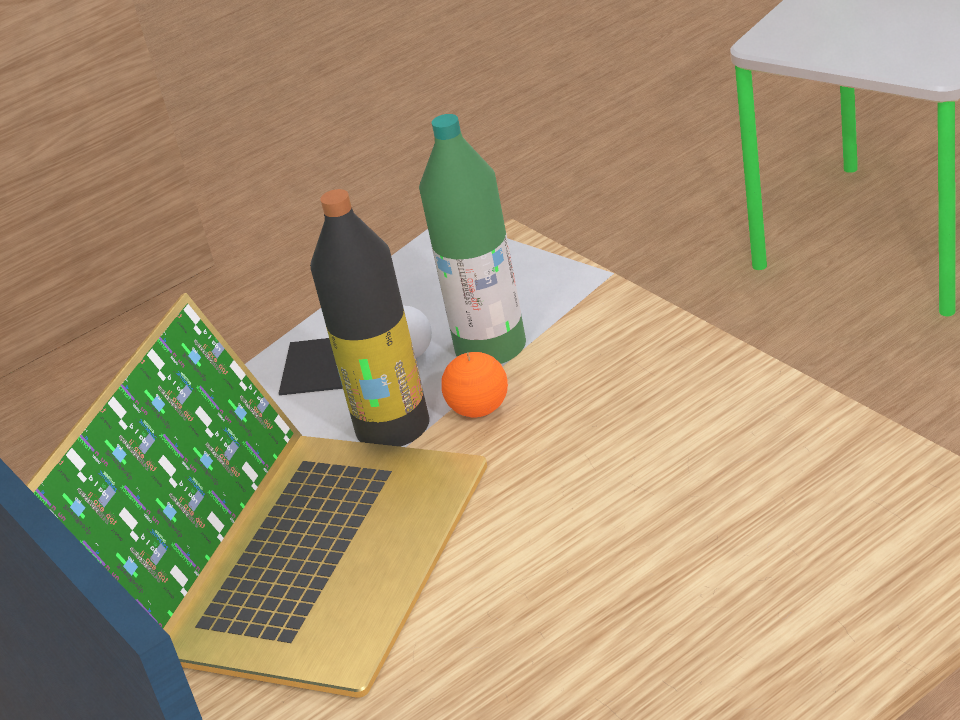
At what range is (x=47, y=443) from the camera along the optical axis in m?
3.162

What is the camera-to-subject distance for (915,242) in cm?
321.4

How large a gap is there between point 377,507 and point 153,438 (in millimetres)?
250

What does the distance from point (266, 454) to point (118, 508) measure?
0.228 meters

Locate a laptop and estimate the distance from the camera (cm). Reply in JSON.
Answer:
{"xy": [251, 516], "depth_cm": 185.1}

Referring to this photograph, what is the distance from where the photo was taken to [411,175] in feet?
12.281

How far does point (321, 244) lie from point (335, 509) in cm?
28.8

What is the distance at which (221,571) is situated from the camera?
178.7 cm

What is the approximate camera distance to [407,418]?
1909mm

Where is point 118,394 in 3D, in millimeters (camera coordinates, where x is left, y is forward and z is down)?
(377, 1760, 36)

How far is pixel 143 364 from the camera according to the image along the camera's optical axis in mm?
1798

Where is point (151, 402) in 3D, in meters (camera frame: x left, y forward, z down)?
(0.348, 1.792, 0.045)

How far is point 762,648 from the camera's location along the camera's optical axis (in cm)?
159.0

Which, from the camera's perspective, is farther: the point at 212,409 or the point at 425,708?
the point at 212,409

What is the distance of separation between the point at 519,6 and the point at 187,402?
2730mm

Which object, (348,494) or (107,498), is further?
(348,494)

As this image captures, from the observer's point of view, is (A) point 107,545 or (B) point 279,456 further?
(B) point 279,456

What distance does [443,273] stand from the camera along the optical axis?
6.430 ft
